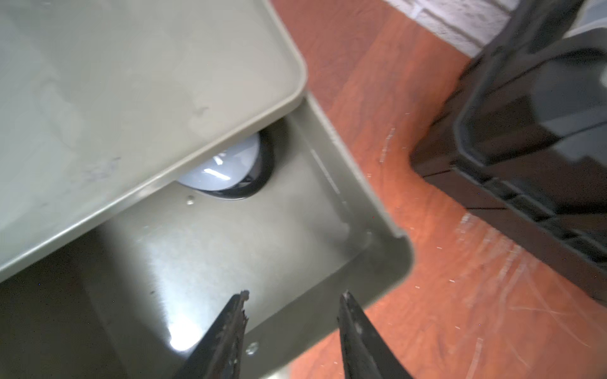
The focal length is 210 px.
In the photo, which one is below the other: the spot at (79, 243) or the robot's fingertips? the robot's fingertips
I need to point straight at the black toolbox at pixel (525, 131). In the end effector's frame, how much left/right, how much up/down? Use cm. 15.8 centimetres to the right, 5.4 centimetres up
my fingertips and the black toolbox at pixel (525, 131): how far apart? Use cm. 18.7 centimetres
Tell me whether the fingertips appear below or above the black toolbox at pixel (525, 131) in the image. below
